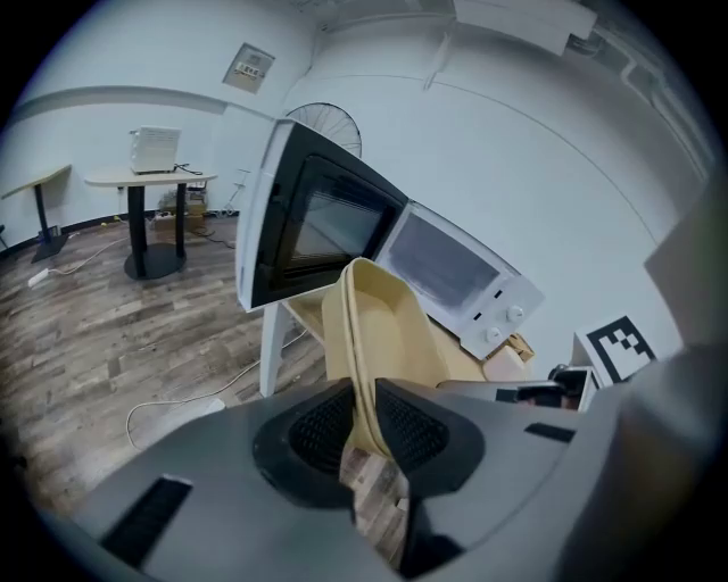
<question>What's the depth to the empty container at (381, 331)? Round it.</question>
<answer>17 cm.</answer>
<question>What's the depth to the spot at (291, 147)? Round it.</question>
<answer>13 cm.</answer>
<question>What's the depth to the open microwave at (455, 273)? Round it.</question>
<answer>64 cm.</answer>
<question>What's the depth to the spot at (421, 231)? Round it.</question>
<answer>65 cm.</answer>
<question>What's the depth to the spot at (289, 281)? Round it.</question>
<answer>27 cm.</answer>
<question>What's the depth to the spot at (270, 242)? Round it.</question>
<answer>19 cm.</answer>
